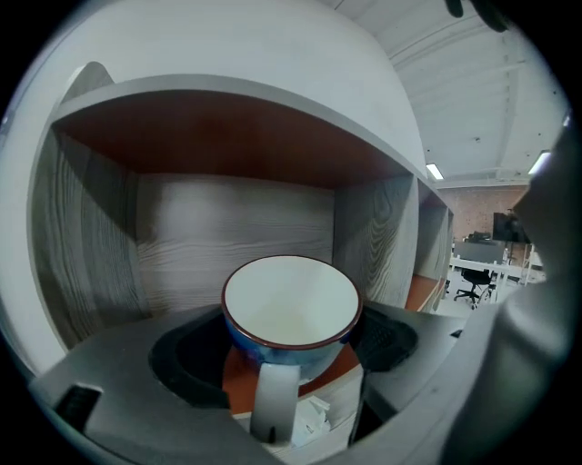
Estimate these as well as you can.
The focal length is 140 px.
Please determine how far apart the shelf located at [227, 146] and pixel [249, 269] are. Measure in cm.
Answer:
Going straight from the shelf located at [227, 146] to pixel [249, 269] covers 9.7cm.
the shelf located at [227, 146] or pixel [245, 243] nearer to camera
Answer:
From the camera's viewpoint, the closer of the shelf located at [227, 146] and pixel [245, 243] is the shelf located at [227, 146].
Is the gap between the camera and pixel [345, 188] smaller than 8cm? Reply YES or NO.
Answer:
NO
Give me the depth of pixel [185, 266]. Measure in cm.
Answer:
Pixel [185, 266] is at a depth of 15.6cm.
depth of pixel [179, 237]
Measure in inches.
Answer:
The camera sees pixel [179, 237] at a depth of 5.9in.
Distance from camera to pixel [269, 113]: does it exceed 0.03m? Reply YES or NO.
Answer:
YES
